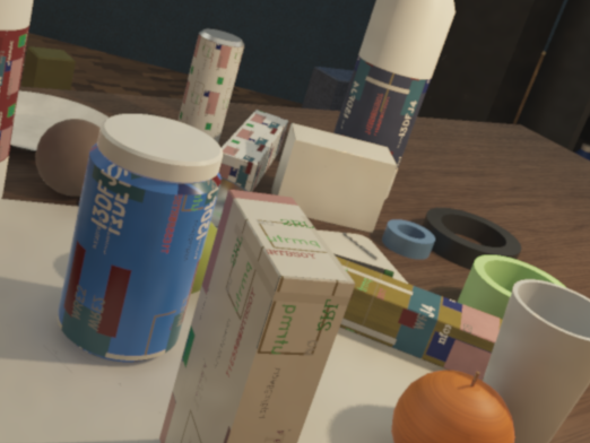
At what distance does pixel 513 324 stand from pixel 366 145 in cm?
37.2

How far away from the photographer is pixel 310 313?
1.154 ft

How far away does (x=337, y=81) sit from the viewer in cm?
232.0

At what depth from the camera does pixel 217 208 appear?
77.4 centimetres

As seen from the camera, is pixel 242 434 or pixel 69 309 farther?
pixel 69 309

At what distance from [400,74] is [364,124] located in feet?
0.233

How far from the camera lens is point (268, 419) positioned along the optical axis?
374 millimetres

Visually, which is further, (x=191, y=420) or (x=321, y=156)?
(x=321, y=156)

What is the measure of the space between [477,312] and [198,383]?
31.8cm

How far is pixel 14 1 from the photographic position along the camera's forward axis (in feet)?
1.936

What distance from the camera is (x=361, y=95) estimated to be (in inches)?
35.48

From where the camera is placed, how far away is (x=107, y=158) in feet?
1.565

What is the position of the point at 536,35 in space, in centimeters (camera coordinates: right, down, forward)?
(62.5, -48.2, 204.5)

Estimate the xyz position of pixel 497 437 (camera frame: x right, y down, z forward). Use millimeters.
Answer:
(121, 129, 475)

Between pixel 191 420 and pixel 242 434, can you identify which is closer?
pixel 242 434

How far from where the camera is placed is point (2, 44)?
0.599 meters

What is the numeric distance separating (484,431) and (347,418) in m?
0.106
